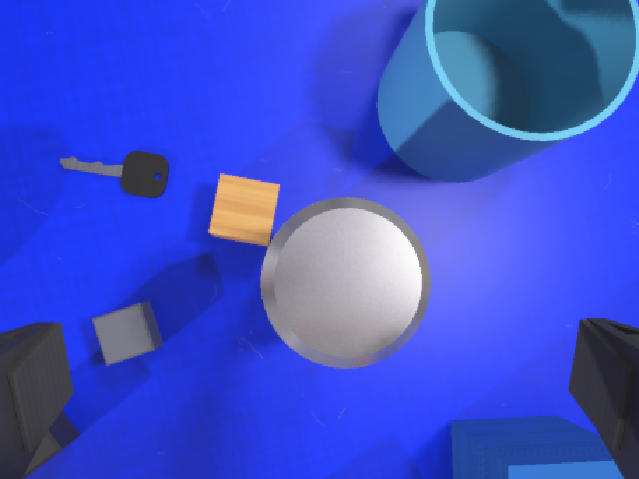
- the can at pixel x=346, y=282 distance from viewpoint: 16.7 centimetres
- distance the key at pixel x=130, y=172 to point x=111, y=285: 6.1 centimetres
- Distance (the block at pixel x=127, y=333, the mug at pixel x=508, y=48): 25.4 centimetres
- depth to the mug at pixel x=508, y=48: 30.9 centimetres
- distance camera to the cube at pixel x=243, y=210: 26.9 centimetres
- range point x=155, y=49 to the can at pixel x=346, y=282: 20.3 centimetres
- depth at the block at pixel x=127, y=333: 26.6 centimetres
